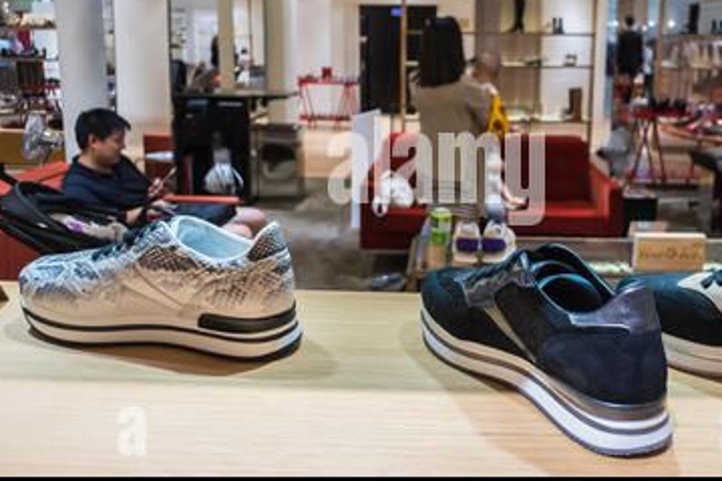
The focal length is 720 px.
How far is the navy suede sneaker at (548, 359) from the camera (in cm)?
73.8
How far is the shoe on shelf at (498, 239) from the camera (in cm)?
343.0
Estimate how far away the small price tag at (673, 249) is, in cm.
220.7
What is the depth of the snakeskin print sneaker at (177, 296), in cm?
86.0
